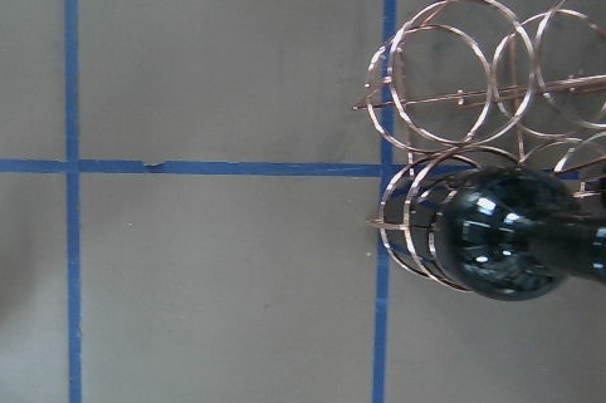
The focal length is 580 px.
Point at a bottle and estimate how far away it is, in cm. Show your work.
Position in the image: (512, 232)
Opposite edges: (538, 172), (538, 295)
Size in pixels = 295 - 172 = 123 px
True size: about 6.5 cm
Depth = focal length * true size / size in pixels = 580 * 6.5 / 123 = 30.7 cm
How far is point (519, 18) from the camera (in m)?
0.44
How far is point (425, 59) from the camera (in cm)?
44.5
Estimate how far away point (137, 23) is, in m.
0.44
